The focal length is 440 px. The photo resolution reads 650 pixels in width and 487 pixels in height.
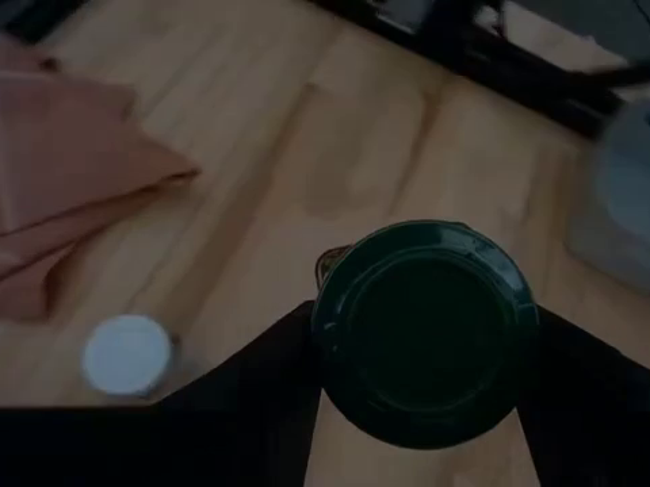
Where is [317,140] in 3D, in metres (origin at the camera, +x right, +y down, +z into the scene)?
(-0.007, -0.109, 0.466)

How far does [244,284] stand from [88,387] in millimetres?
138

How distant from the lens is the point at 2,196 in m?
0.377

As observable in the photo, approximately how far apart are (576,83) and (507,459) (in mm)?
448

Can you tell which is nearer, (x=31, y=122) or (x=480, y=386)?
(x=480, y=386)

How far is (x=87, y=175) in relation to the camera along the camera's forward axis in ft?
1.263

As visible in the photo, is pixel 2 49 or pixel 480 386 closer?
pixel 480 386

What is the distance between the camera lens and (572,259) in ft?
1.485

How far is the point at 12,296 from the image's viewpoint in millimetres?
353

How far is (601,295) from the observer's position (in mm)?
439

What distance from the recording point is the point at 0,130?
39.9 centimetres

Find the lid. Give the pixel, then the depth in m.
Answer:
(424, 332), 0.082 m

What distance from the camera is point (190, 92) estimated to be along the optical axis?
0.468m

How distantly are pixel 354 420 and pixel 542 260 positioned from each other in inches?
16.83

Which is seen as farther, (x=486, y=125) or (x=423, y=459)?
(x=486, y=125)

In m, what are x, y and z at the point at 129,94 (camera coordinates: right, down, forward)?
(-0.190, -0.147, 0.450)

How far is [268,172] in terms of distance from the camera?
0.442 metres

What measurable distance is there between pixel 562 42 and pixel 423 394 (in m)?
0.686
